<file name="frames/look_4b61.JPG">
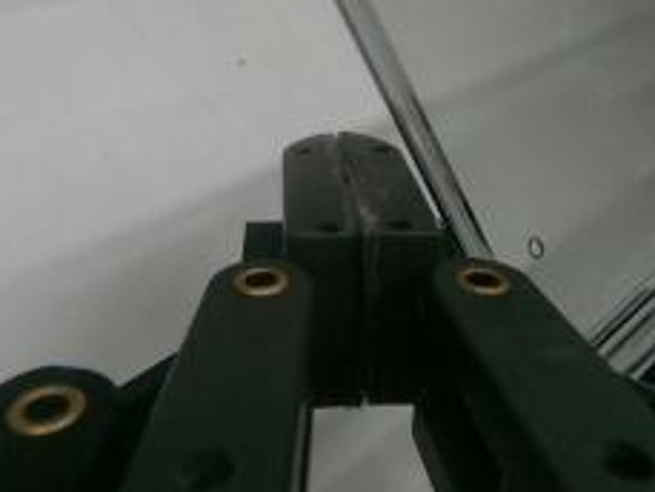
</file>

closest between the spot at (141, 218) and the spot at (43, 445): spot at (43, 445)
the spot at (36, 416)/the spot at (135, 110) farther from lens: spot at (135, 110)
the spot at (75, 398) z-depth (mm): 62
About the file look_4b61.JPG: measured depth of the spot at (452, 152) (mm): 178
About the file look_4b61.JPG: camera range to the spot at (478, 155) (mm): 181
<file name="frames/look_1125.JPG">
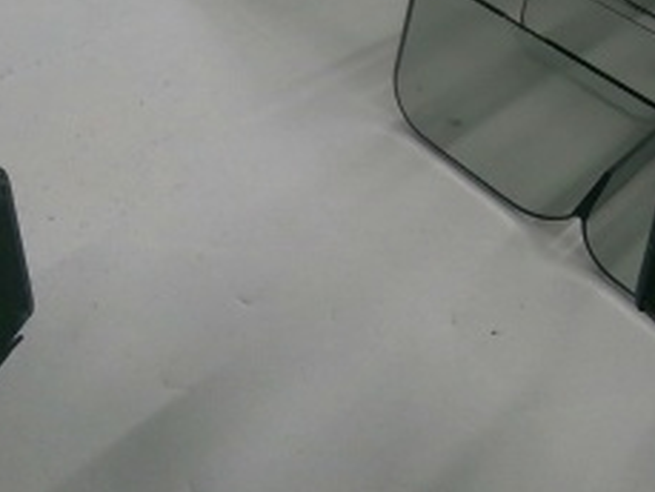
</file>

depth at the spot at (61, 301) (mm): 128
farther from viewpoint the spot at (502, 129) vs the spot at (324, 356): spot at (502, 129)
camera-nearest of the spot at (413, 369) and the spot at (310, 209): spot at (413, 369)
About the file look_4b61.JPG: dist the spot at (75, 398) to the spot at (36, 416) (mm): 4
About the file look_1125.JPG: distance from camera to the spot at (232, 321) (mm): 131
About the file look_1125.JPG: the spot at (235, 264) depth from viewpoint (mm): 140
